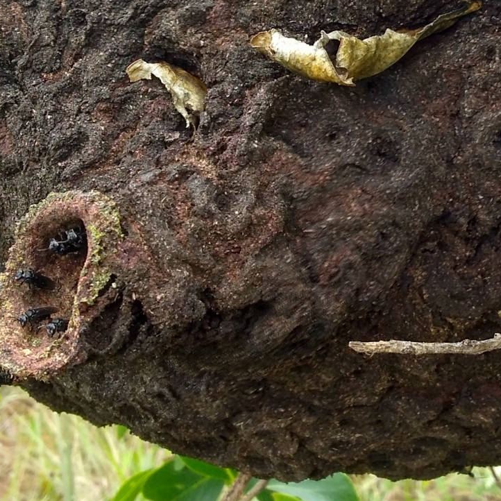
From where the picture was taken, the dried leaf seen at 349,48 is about 11 inches away.
